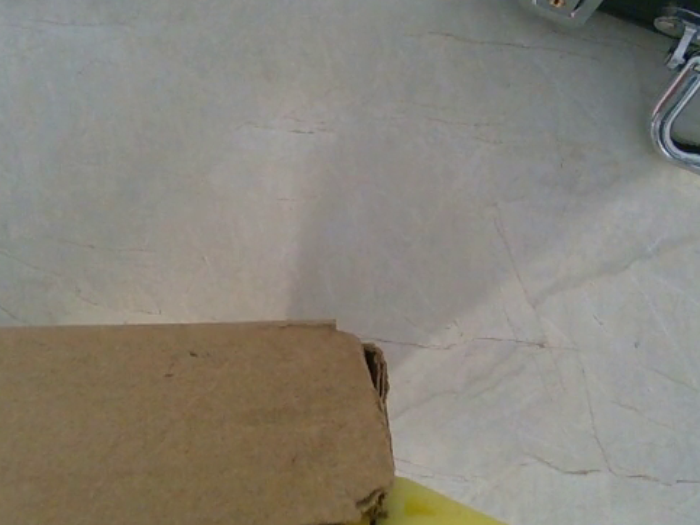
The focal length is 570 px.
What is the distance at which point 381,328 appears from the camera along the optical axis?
0.750 feet

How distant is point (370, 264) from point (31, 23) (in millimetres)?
173

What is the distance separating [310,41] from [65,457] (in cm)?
19.1

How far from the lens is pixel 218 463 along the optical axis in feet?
0.247

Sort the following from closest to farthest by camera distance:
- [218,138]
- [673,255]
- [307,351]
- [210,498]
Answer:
[210,498]
[307,351]
[673,255]
[218,138]

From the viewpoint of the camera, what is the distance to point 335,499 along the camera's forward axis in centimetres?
7.1

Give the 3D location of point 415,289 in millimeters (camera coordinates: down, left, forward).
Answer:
(11, -26, 226)

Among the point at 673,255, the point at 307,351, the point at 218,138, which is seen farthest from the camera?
the point at 218,138

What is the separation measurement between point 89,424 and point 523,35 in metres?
0.202

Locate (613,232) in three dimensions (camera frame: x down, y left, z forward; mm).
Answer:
(-11, -101, 215)

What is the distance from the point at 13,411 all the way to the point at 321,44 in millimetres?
184

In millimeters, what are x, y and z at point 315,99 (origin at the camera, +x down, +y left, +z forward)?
(-64, 14, 229)

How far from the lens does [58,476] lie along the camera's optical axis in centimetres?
7.3

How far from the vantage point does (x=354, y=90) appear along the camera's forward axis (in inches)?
8.92

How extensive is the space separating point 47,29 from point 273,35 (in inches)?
3.79

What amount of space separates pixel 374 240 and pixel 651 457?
0.139 m

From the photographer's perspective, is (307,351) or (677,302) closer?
(307,351)

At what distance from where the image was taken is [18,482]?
72mm

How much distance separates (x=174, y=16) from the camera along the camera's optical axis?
23.5 centimetres

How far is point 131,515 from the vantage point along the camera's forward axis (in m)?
0.068

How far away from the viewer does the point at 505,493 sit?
0.224 meters

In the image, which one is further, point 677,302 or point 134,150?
point 134,150

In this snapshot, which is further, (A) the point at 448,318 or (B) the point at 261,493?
(A) the point at 448,318
